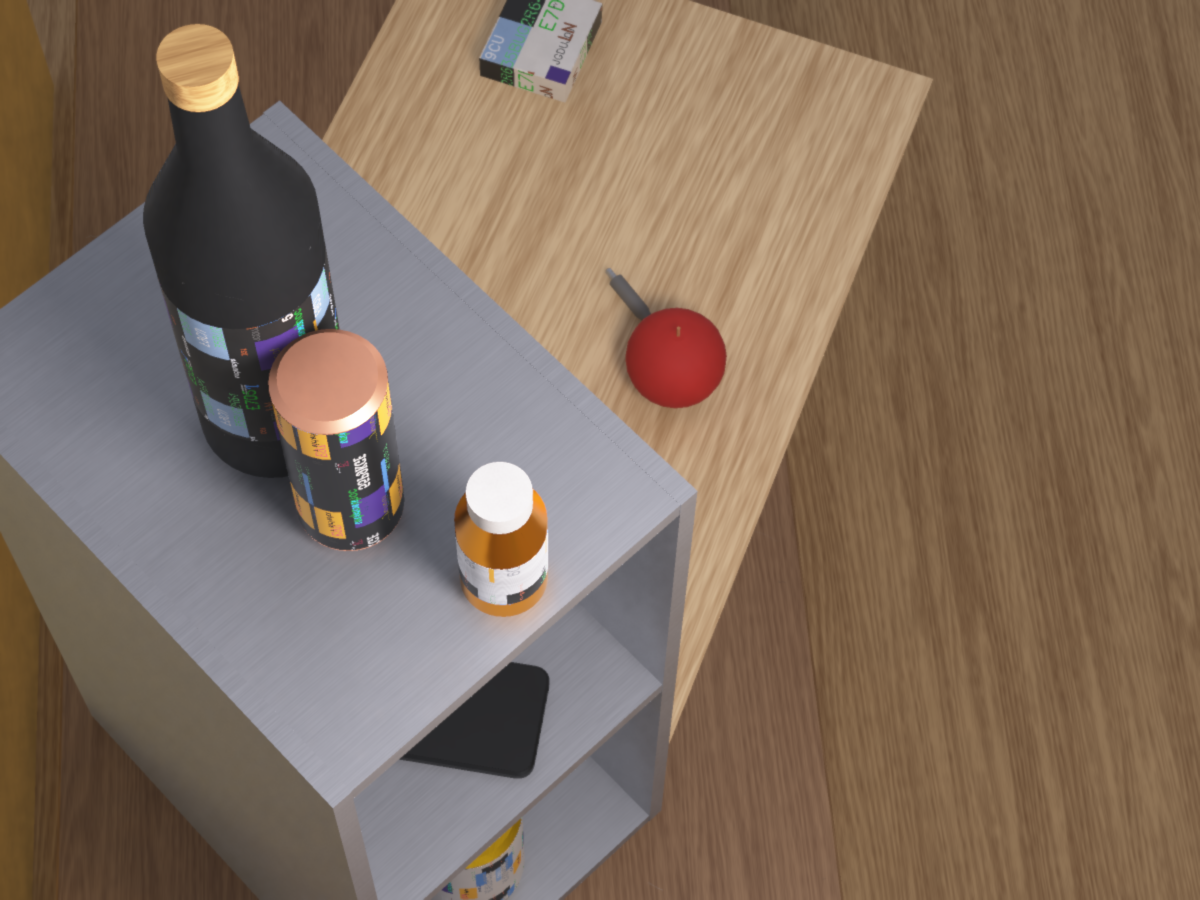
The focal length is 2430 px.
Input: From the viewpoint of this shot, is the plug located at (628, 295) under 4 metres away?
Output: yes
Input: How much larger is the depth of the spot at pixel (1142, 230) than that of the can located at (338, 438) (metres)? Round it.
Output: 1.5 metres
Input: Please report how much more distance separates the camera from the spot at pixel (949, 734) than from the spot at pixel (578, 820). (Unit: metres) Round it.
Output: 0.7 metres
